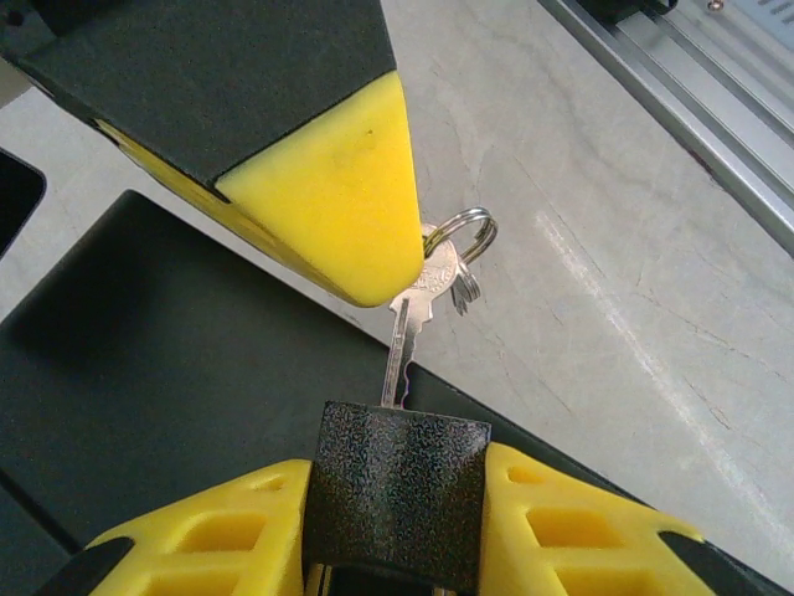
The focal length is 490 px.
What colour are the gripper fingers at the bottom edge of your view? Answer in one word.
Yellow
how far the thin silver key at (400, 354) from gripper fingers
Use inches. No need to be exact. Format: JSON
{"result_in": 1}
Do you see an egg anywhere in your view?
No, there is no egg in view.
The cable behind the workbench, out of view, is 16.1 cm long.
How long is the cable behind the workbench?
The cable behind the workbench is 16.1 cm long.
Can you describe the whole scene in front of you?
My yellow gripper fingers are on either side of a dark, speckled padlock with a silver key in it. Another dark part with a yellow tip reaches in from above, next to the key and its metal ring. Behind them are a flat black surface, a pale marbled surface and some metal rails in the upper right corner.
